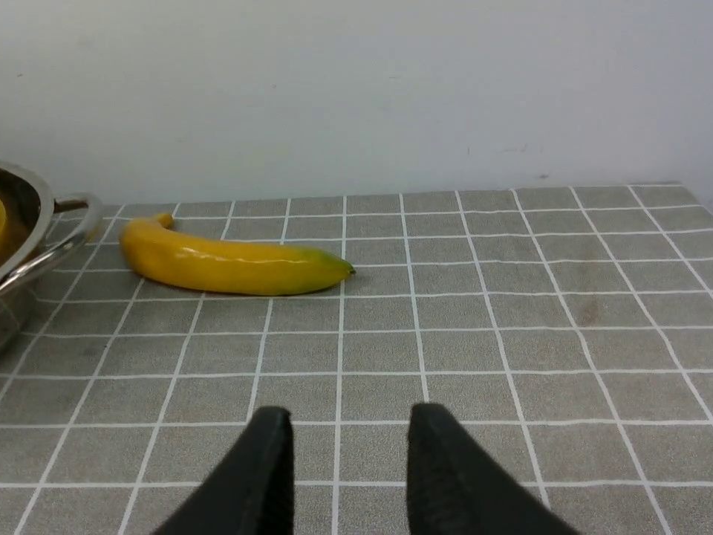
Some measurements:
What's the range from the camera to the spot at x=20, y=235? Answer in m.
about 0.418 m
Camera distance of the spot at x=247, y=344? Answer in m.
about 0.412 m
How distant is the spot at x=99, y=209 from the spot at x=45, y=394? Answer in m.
about 0.114 m
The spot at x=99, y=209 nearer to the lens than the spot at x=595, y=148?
yes
